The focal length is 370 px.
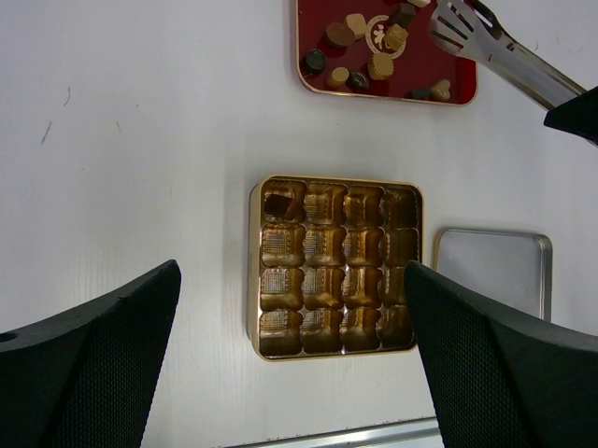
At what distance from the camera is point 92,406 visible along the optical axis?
0.281ft

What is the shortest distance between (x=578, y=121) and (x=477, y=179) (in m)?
0.198

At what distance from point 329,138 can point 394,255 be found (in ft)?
0.504

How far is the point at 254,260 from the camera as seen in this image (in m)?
0.360

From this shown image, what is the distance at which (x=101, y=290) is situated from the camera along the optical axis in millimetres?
358

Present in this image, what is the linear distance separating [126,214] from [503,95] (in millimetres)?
497

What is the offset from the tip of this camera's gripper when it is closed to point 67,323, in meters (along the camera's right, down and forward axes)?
(-0.051, 0.005, -0.064)

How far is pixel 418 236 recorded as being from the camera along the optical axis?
0.398 m

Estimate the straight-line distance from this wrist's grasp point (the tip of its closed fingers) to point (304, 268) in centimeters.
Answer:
24.7

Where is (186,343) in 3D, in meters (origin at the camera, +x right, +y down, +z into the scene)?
(-0.118, 0.122, 0.379)

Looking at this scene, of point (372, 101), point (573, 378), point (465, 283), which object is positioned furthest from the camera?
point (465, 283)

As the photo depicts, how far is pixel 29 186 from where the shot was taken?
34.3cm

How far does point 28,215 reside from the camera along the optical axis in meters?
0.342

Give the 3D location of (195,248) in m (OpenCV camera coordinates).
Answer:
(-0.109, 0.024, 0.383)

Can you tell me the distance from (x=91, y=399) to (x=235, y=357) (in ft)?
1.062

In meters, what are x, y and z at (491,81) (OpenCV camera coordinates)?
(0.258, -0.195, 0.490)

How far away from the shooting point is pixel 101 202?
36.0 centimetres

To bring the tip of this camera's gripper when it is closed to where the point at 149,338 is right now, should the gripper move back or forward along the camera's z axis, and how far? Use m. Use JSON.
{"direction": "back", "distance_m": 0.031}

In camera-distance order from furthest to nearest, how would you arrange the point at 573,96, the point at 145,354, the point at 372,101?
the point at 372,101
the point at 573,96
the point at 145,354

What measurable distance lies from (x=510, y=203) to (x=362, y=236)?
23.5 centimetres

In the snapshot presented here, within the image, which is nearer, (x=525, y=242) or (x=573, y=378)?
(x=573, y=378)

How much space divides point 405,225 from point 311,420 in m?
0.245

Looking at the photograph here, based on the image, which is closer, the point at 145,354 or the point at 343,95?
the point at 145,354

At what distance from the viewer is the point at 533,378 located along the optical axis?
7.0 centimetres

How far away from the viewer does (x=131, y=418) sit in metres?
0.105

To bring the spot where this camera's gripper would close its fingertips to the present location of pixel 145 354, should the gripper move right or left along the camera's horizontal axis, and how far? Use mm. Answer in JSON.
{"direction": "left", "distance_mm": 45}

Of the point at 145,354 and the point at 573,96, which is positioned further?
the point at 573,96
